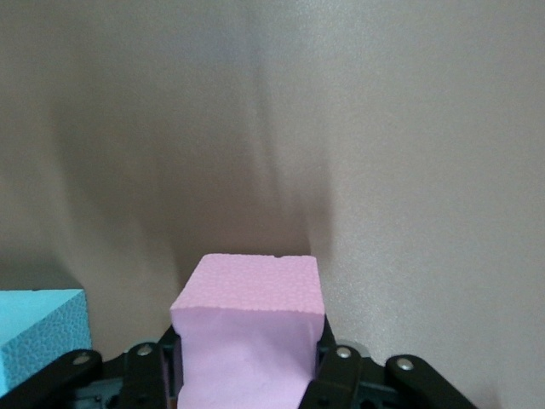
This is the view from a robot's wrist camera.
### Which of the two, the pink block @ [247, 316] or the light blue block @ [38, 332], is further from the camera? Return JSON.
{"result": "light blue block"}

### Say which is nearer to the lens: the surface at [276, 23] or the surface at [136, 394]. Return JSON.
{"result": "surface at [136, 394]"}

### i need the depth for the surface at [443, 393]
In mm, please. Return JSON.
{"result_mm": 93}

### Where along the depth axis is the surface at [156, 92], counting from the camera in mm? Return JSON.
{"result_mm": 172}

### what is distance of the surface at [416, 248] to the camera
In mm, please. Return JSON.
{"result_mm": 180}

### distance from the light blue block @ [38, 332] to the pink block @ [247, 316] in mm? Return JSON.
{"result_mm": 109}

### I need to know if the surface at [319, 206] is closer than 90 millimetres to the camera. Return JSON.
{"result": false}

